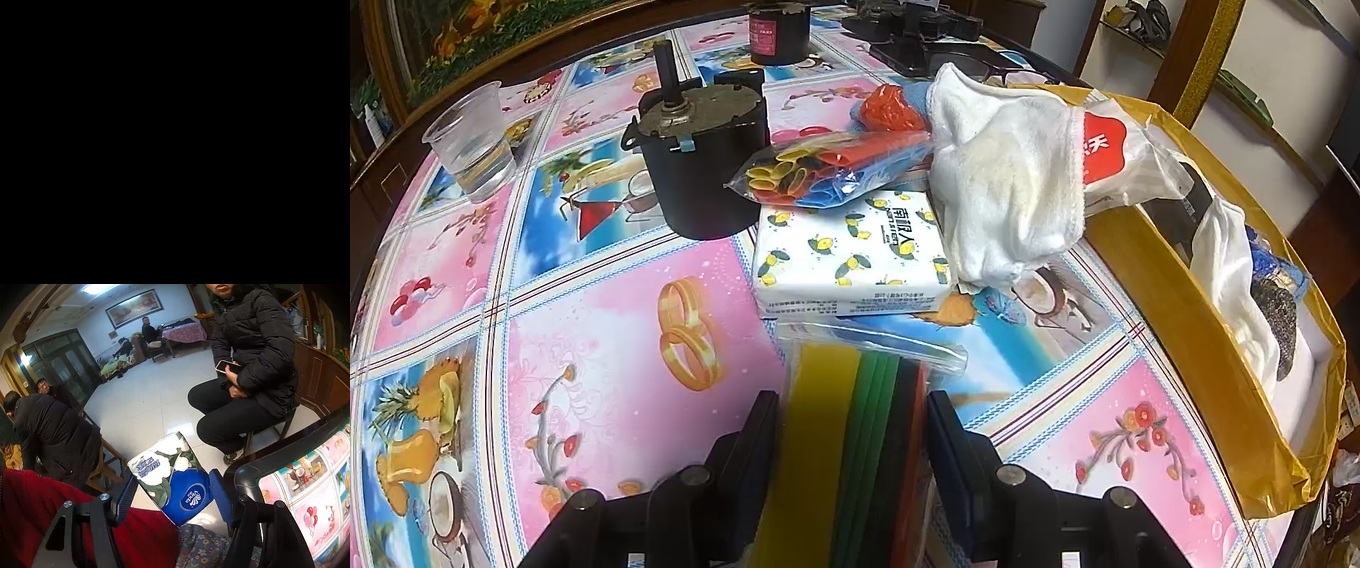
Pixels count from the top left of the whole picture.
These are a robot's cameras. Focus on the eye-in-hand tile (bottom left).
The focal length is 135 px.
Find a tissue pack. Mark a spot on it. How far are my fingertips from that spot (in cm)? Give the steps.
Where the fingertips would meet: pixel (173, 472), depth ≈ 12.9 cm
Tissue pack: pixel (175, 478), depth ≈ 11.0 cm
Forward = object depth - fingertip depth = 11.0 - 12.9 = -1.9 cm
Right of the fingertips ≈ 0.1 cm
Down from the fingertips ≈ 0.1 cm
Total distance = √(forward² + right² + down²) = √((-1.9)² + 0.1² + 0.1²) = 1.9 cm
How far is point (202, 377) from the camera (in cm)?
191.4
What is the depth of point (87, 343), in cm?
317.0
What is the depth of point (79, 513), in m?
0.059
